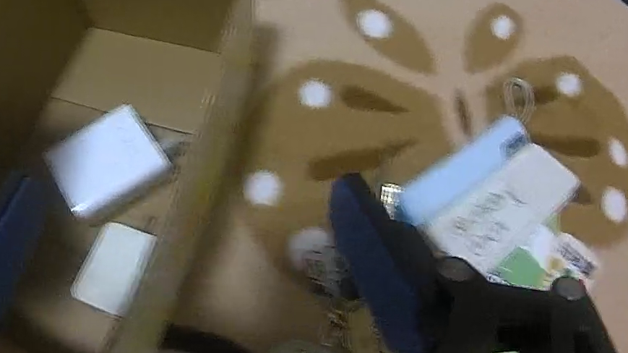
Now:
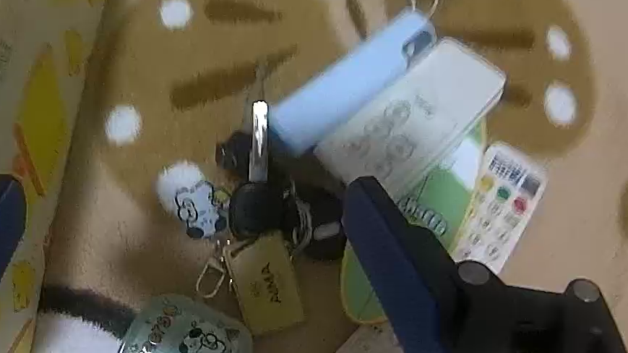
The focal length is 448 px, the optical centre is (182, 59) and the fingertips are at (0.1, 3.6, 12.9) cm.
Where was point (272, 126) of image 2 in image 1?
[400, 205]
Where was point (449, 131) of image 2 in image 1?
[532, 219]
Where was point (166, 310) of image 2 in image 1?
out of view
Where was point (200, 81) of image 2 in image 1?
[333, 158]
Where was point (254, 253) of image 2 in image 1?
[366, 311]
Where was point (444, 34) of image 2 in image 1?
[531, 139]
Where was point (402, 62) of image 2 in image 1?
[499, 159]
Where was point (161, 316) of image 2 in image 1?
out of view
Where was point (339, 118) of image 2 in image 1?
[448, 202]
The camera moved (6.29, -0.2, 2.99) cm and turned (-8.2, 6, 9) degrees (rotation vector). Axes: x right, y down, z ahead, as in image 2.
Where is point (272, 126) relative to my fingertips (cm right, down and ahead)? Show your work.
Same point in image 1: (400, 205)
Lens distortion: too large to triangulate
Depth ≈ 21.1 cm
Right of the camera = (x − centre x) × depth / focal length = (272 − 182) × 21.1 / 448 = 4.2 cm
Down from the camera = (y − centre y) × depth / focal length = (126 − 59) × 21.1 / 448 = 3.2 cm
From the fingertips = (right, down, depth) − fingertips = (4.2, 3.2, 21.1) − (0.1, 3.6, 12.9) = (4.1, -0.4, 8.2) cm
Would the fingertips close on that exact spot? no
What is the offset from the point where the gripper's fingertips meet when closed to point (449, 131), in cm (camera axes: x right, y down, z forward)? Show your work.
Same point in image 1: (532, 219)
Lens distortion: too large to triangulate
Depth ≈ 19.1 cm
Right of the camera ≈ 13.2 cm
Down from the camera ≈ 3.5 cm
From the fingertips = (right, down, depth) − fingertips = (13.2, 3.5, 19.1) − (0.1, 3.6, 12.9) = (13.1, -0.1, 6.2) cm
Would the fingertips close on that exact spot? no
